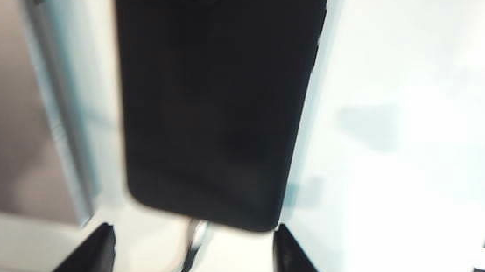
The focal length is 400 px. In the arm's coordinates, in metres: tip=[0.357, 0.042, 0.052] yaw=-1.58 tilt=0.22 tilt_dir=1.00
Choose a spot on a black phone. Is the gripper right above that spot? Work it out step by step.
Black phone: pixel (219, 52)
Going straight down, the gripper lands at: (248, 102)
Offset right in the image ≈ -0.012 m
Offset up in the image ≈ 0.021 m
Image right, in the arm's axes = (cos(yaw), sin(yaw)) = (cos(-1.58), sin(-1.58)) = (-0.009, -1.000)
Image up, in the arm's axes = (-sin(yaw), cos(yaw)) = (1.000, -0.009)
Move = offset right × image right + offset up × image up = -0.012 × (-0.009, -1.000) + 0.021 × (1.000, -0.009) = (0.021, 0.012) m
New position = tip + move = (0.357, 0.042) + (0.021, 0.012) = (0.378, 0.054) m
Distance to move = √(0.021² + 0.012²) = 0.024 m
Lined up (within 0.02 m)? 0.024 ≥ 0.02, so no
